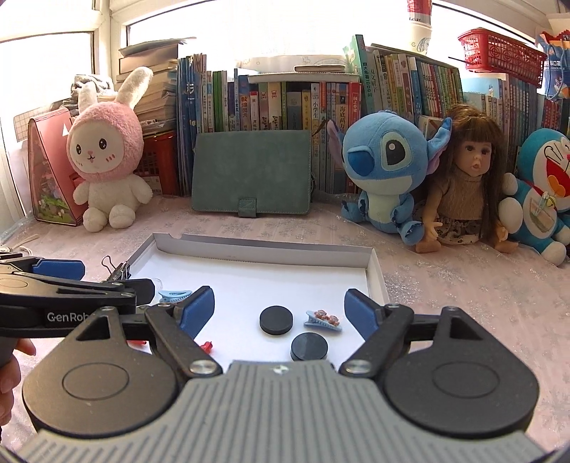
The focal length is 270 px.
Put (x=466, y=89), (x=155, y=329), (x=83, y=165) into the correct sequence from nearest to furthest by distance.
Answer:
(x=155, y=329) → (x=83, y=165) → (x=466, y=89)

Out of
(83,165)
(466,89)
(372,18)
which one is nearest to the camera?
(83,165)

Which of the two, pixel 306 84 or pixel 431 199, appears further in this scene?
pixel 306 84

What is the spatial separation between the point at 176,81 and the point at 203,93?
0.066m

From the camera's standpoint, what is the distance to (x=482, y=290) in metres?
0.277

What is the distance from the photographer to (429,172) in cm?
33.9

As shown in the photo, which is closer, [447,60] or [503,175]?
[503,175]

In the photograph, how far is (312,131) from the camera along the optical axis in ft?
1.605

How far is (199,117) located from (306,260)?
345 mm

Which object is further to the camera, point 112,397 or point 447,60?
point 447,60

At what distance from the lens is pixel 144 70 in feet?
1.235

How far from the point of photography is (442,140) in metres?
0.322

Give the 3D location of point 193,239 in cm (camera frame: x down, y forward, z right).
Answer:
(1.6, 34.3, -11.8)

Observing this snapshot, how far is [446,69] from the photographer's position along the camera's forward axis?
0.390 meters

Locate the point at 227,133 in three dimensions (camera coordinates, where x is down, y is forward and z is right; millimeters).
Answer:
(-173, 460, -100)

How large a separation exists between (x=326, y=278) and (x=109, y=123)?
419mm

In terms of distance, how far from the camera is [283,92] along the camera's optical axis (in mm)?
457

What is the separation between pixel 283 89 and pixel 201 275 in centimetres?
36.3

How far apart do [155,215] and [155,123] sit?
0.584 feet

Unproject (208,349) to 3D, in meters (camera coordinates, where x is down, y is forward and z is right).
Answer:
(0.112, 0.219, -0.067)

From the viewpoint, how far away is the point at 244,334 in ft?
0.808

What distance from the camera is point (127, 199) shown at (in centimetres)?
43.9

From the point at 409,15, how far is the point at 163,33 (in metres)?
0.694
